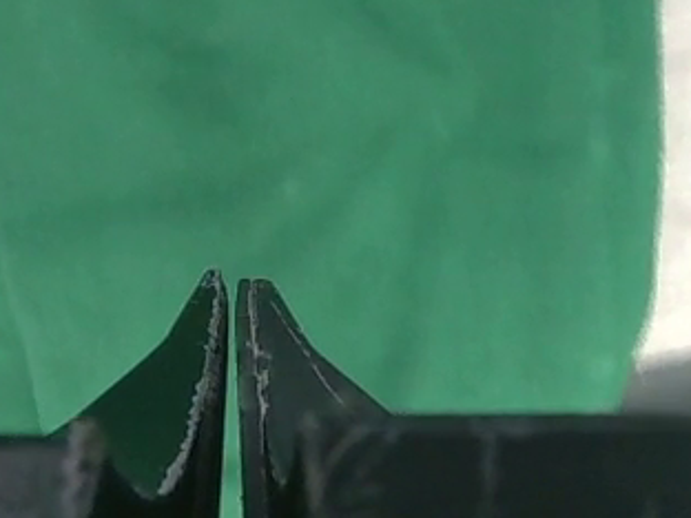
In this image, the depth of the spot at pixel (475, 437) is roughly 3.7cm.
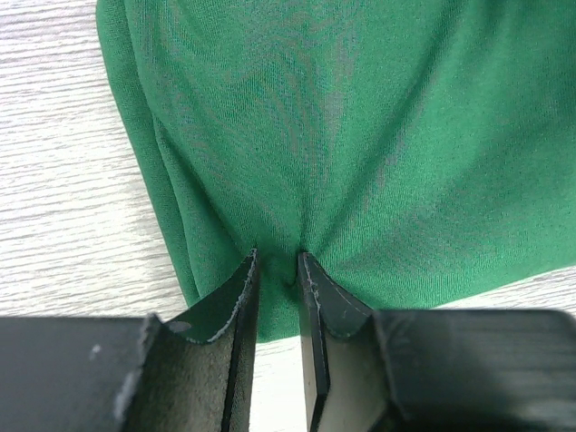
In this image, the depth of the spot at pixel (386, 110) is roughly 14.5cm.
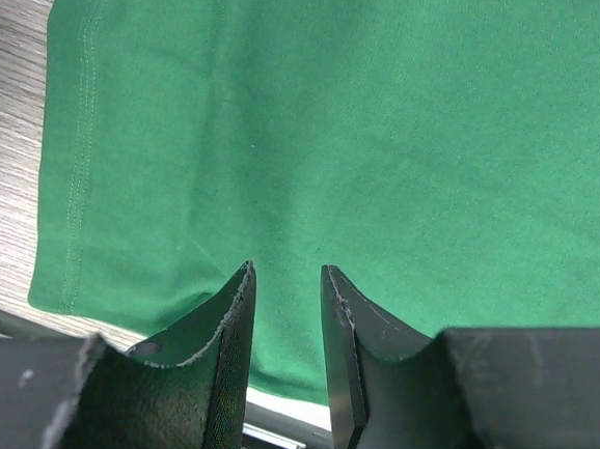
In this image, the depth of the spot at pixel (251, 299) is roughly 12.4cm.
